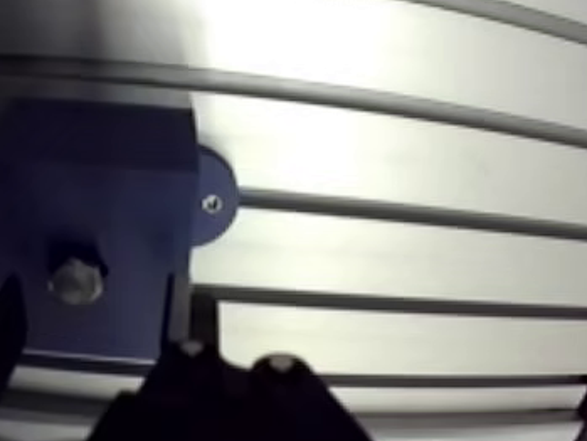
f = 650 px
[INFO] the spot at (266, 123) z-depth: 0.266 m
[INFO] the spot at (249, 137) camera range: 0.267 m
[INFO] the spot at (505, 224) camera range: 0.315 m
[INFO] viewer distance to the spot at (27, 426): 0.305 m
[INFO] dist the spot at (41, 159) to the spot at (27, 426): 0.183 m
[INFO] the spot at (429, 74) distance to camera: 0.268 m
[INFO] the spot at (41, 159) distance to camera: 0.188 m
